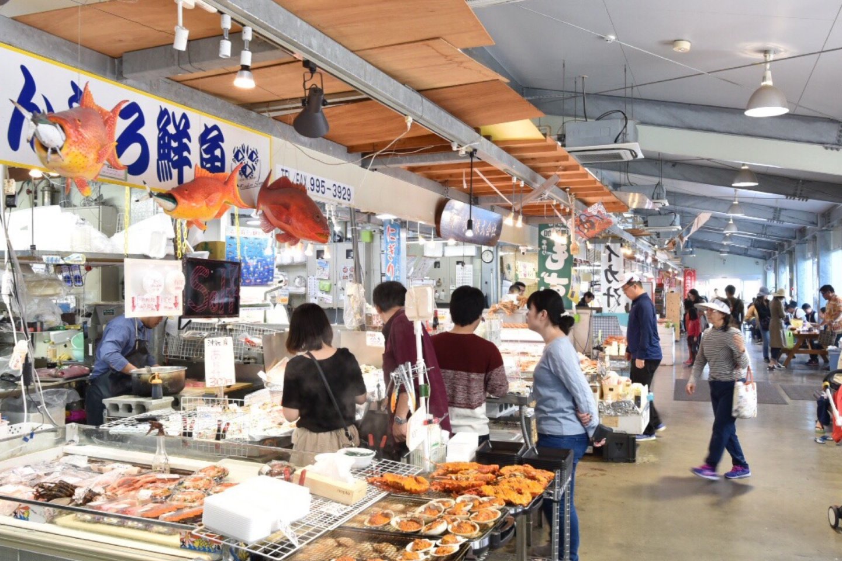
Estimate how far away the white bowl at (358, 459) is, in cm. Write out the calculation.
Edges: (337, 452), (375, 452)
Physical span: about 18.7 cm
Apparent span = 375 - 337 = 38 px
Focal length: about 670 px
Depth = focal length * physical span / apparent span = 670 * 18.7 / 38 = 329.7 cm
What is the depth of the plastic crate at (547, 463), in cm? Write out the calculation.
Edges: (524, 452), (571, 473)
Physical span: about 28.2 cm
Apparent span = sqrt((571 - 524)^2 + (473 - 452)^2) = 51 px
Depth = focal length * physical span / apparent span = 670 * 28.2 / 51 = 370.5 cm
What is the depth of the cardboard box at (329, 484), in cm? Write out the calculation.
Edges: (292, 477), (366, 494)
Physical span: about 31.6 cm
Apparent span = sqrt((366 - 292)^2 + (494 - 477)^2) = 76 px
Depth = focal length * physical span / apparent span = 670 * 31.6 / 76 = 278.6 cm
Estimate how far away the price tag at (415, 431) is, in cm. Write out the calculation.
Edges: (419, 407), (412, 451)
Physical span: about 22.8 cm
Apparent span = sqrt((419 - 412)^2 + (451 - 407)^2) = 45 px
Depth = focal length * physical span / apparent span = 670 * 22.8 / 45 = 339.5 cm
